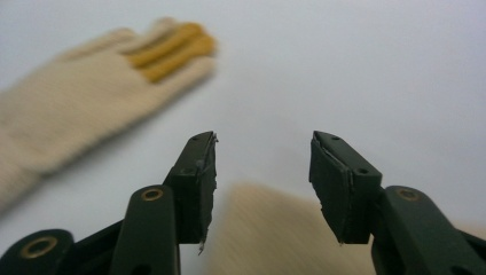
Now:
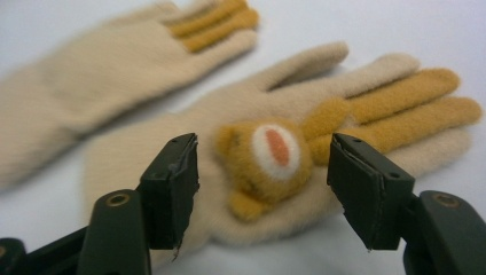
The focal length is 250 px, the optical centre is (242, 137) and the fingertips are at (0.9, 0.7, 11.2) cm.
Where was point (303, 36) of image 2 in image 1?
[261, 61]
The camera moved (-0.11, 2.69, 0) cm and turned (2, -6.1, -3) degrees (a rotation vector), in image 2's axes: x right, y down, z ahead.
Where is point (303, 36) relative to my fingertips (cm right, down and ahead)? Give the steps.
Same point in image 1: (261, 61)
Lens distortion: small
With the camera's turn undone = (261, 61) rotated by (-2, 6.1, 3) degrees = (292, 71)
Disparity in y = 71 - 36 = 35 px
Pixels from centre = 71 - 137 = -66 px
Depth = (focal length × move down - pixels from centre × move ahead) / disparity = (250 × 2.69 - (-66) × 0) / 35 = (672.5 - 0) / 35 = 672.5 / 35 = 19.2 cm
Right of the camera = (x - centre x) × depth / focal length = (303 - 242) × 19.2 / 250 = 4.7 cm
Down from the camera = (y - centre y) × depth / focal length = (36 - 137) × 19.2 / 250 = -7.8 cm
From the fingertips = (right, down, depth) - fingertips = (4.7, -7.8, 19.2) - (0.9, 0.7, 11.2) = (3.8, -8.5, 8.0) cm
Is that point where the fingertips would close? no
